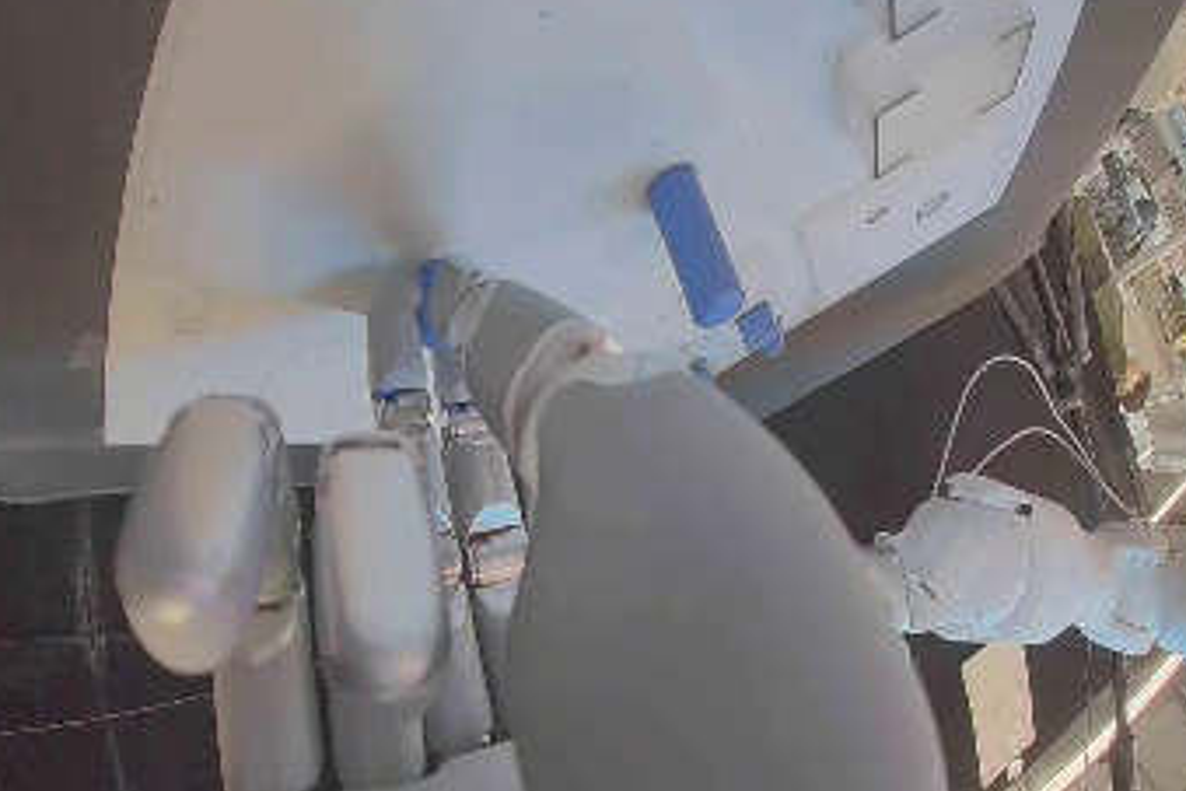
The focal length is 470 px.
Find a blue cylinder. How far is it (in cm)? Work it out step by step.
Position in the image: (697, 246)
Edges: (666, 169), (724, 319)
Size in pixels = sqrt((724 - 666)**2 + (319 - 169)**2) = 161 px
Actual size ~ 4.0 cm
Depth = focal length * actual size / size in pixels = 470 * 4.0 / 161 = 11.7 cm
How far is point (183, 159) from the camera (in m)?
0.070
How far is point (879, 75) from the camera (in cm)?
11.1
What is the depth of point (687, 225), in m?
0.126
